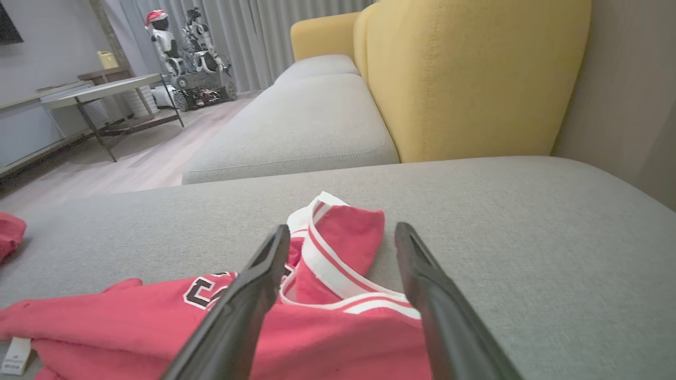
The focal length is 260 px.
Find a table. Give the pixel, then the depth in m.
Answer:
[90,95], 1.599 m

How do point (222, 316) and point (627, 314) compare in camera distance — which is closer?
point (222, 316)

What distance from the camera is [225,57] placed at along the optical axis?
309.3 cm

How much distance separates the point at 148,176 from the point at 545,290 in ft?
6.104

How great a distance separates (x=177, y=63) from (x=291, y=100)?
3.044m

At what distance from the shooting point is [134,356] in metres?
0.179

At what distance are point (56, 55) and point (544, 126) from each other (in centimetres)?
367.3

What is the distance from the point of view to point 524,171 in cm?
38.7

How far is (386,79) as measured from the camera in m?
0.785

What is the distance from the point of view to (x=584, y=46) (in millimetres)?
430

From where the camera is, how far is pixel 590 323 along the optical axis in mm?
191

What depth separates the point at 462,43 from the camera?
42.9 centimetres

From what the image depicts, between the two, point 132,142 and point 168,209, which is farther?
point 132,142

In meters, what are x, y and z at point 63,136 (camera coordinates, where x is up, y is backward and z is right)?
(0.592, -1.947, -2.165)

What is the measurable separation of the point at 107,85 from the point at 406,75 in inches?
95.90

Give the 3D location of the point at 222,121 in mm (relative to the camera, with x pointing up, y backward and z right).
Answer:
(826, -2361, -1061)

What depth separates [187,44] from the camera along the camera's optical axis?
2.902m

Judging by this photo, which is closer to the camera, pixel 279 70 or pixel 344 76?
pixel 344 76
